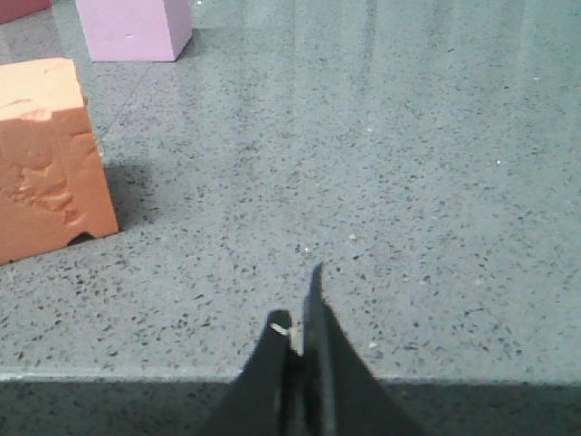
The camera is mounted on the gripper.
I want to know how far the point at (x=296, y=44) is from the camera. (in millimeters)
Around 422mm.

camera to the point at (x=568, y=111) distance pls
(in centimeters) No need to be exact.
Maybe 31cm.

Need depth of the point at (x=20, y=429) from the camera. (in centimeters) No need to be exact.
Close to 19cm.

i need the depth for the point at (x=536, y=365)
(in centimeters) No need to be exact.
The point at (x=536, y=365) sits about 17cm away.

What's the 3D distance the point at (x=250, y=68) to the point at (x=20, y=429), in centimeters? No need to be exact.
Around 27cm.

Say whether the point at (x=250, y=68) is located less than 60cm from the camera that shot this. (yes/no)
Yes.

